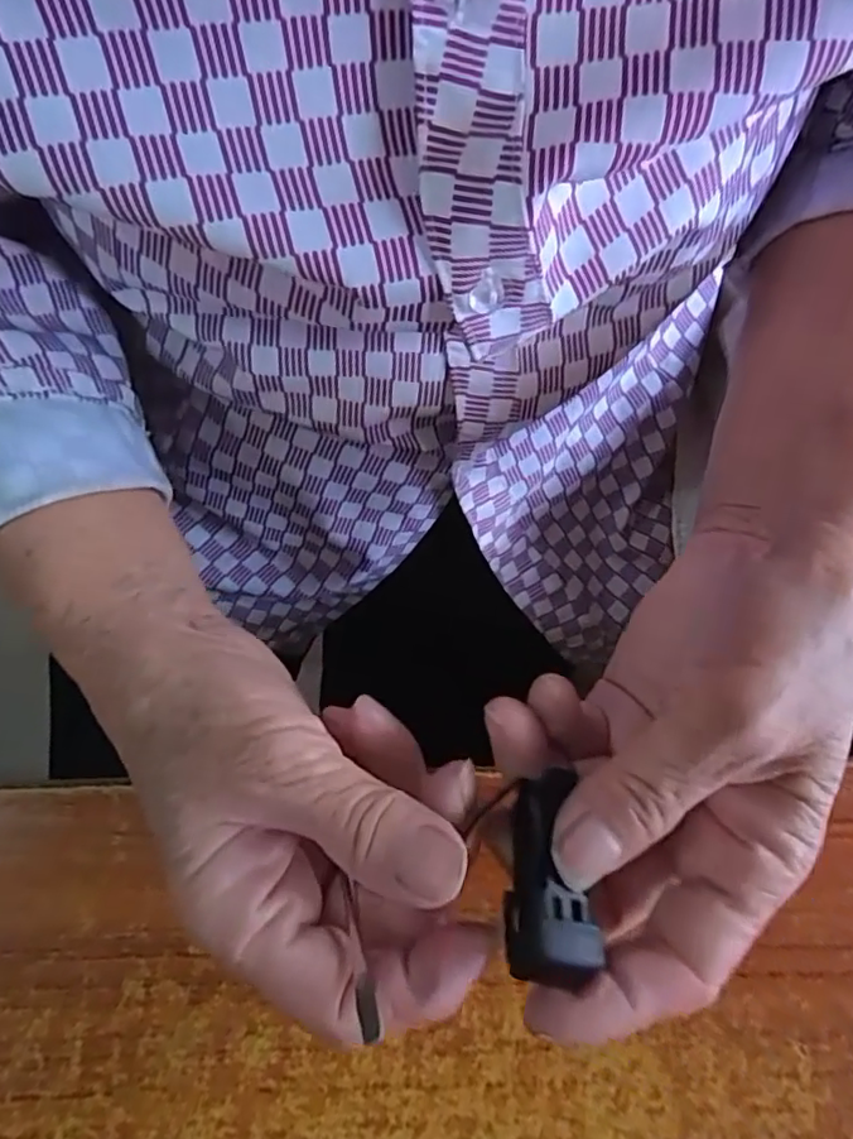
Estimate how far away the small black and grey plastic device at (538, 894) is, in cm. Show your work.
Edge pixels: (546, 770), (572, 992)
Real size ~ 5.7 cm
Size in pixels = sqrt((572 - 546)**2 + (992 - 770)**2) = 224 px
Focal length ~ 700 px
Depth = focal length * real size / size in pixels = 700 * 5.7 / 224 = 17.8 cm
